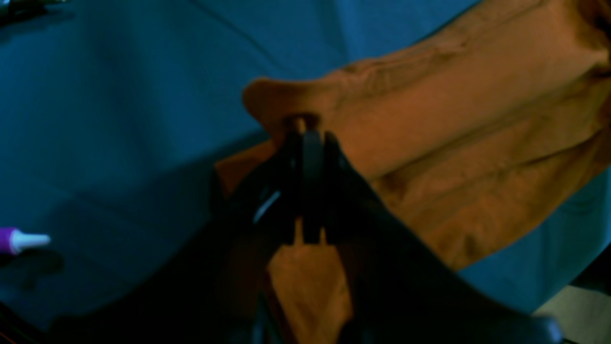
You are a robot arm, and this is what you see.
Depth reading at the surface at (464, 17), in cm?
About 21.2 cm.
I need to know which is nearer the camera, the surface at (514, 119) or the surface at (588, 229).
The surface at (514, 119).
Of the surface at (534, 262) and the surface at (485, 83), which is a longer way from the camera?
The surface at (534, 262).
How much distance separates the camera from the surface at (32, 61), in cm?
About 14.4 cm.
Does the surface at (308, 34) sit beyond the 50 cm mark from the camera? (yes/no)
No.
